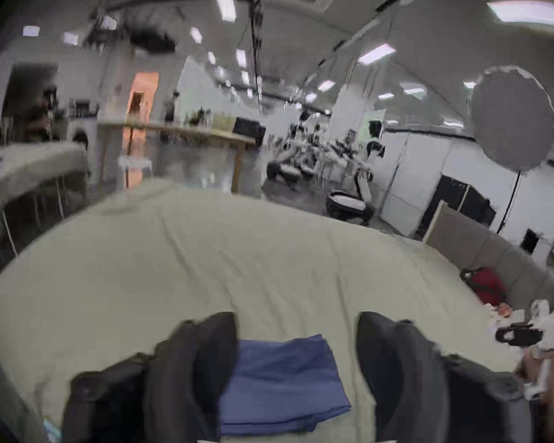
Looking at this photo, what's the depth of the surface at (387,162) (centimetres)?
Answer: 342.4 centimetres.
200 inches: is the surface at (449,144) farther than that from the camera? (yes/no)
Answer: No.
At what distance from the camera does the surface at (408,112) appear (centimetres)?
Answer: 668.0 centimetres.
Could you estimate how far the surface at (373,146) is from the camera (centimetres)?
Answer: 226.5 centimetres.
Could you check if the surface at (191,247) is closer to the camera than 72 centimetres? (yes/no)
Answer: Yes.
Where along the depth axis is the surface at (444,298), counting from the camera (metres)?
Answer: 0.588 metres.
